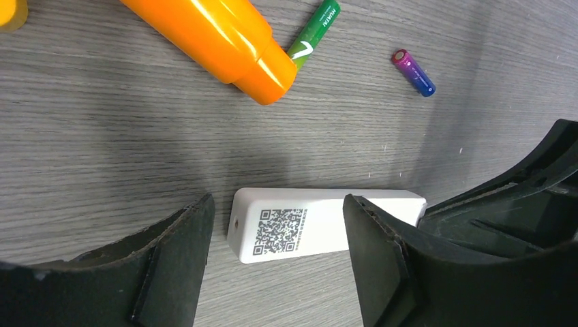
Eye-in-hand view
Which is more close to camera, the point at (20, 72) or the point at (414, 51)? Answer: the point at (20, 72)
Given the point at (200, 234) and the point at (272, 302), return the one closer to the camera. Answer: the point at (200, 234)
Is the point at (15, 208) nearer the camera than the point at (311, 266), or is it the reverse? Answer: the point at (15, 208)
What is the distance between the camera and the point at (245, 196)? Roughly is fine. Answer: 14 centimetres
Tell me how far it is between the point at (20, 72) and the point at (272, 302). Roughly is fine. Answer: 18 centimetres
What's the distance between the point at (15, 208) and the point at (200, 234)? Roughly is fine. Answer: 7 centimetres
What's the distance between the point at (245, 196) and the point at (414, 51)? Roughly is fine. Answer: 15 centimetres
